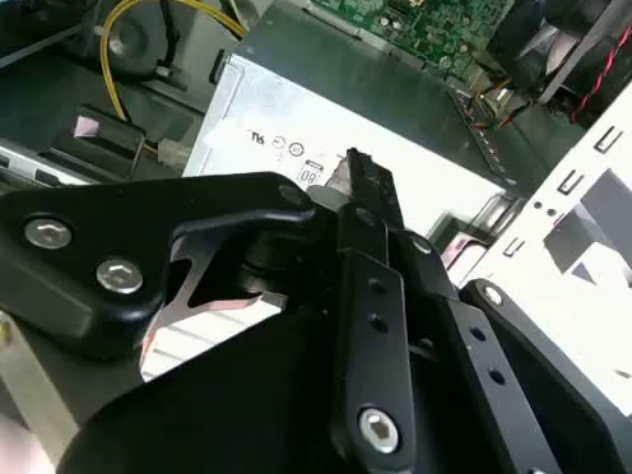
The Euclidean distance from the fan @ (581, 3) to the point at (266, 209) measures 17.9 centimetres.
The segment joining the point at (144, 3) and the point at (516, 400) has a length of 33.8 centimetres.
The point at (599, 17) and the point at (120, 190) are 18.2 centimetres apart.
The z-distance from the camera to the fan @ (581, 3) is 20.2 centimetres.
